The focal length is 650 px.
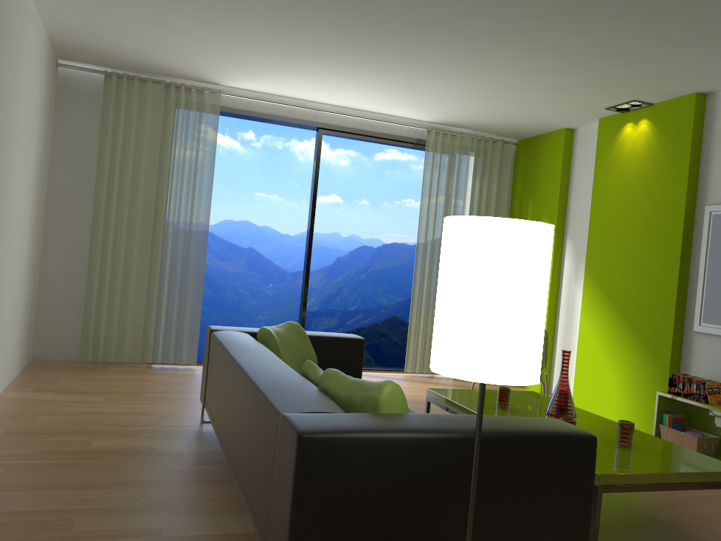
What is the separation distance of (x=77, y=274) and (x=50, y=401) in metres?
1.79

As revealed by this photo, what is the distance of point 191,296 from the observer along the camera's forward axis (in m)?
6.09

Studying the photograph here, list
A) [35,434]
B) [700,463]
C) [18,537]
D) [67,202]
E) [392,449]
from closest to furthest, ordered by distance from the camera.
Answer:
[392,449] → [18,537] → [700,463] → [35,434] → [67,202]

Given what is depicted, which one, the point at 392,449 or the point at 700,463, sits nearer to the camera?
the point at 392,449

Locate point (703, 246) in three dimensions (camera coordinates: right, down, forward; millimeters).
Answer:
(2537, -174, 4814)

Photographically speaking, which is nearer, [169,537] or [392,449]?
[392,449]

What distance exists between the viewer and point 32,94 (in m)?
4.63

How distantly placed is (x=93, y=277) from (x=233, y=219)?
6.71 m

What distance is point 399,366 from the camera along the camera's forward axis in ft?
42.2

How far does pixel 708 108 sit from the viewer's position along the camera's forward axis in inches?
194

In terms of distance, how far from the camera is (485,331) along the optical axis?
155cm

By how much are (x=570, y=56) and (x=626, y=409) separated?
284cm

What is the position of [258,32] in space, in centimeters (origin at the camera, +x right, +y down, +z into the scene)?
(-70, -165, 453)

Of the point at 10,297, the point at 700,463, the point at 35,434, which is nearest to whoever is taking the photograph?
the point at 700,463

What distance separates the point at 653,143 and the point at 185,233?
4.13m

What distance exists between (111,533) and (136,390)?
8.48 feet

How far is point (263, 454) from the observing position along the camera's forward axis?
88.3 inches

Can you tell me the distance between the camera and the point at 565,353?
350cm

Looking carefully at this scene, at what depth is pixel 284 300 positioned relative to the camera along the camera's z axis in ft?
41.9

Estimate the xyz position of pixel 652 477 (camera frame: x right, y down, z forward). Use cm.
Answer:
(122, 87, 273)

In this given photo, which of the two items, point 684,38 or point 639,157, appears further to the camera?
point 639,157

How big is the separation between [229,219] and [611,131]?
8135 millimetres

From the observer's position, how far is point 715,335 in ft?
15.4
